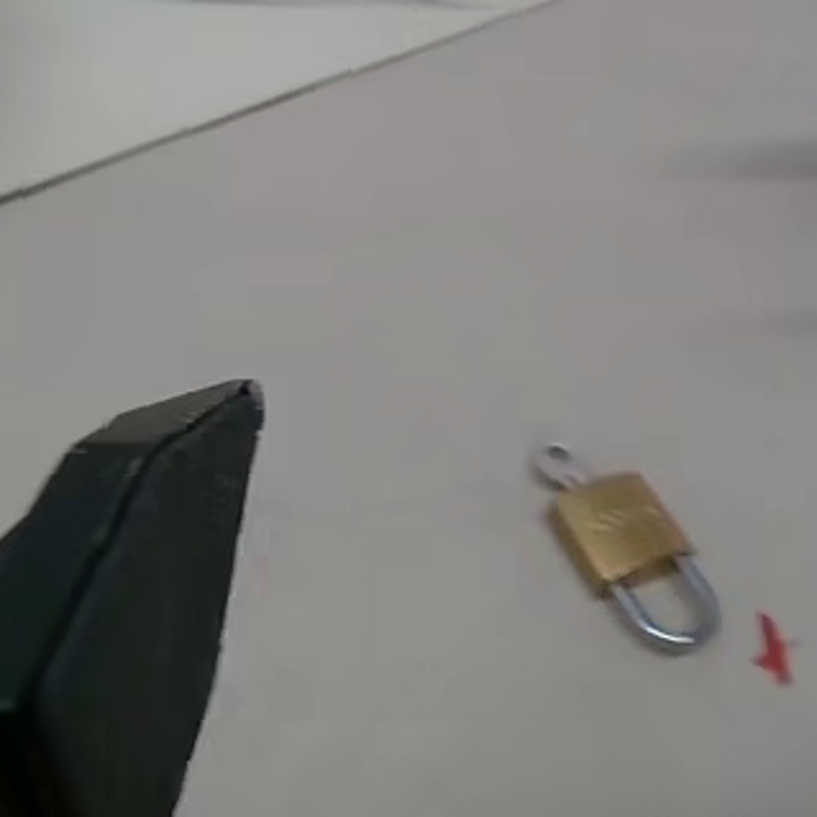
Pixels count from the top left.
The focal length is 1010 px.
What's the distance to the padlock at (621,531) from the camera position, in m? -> 0.215 m
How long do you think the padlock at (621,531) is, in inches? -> 2.2 in
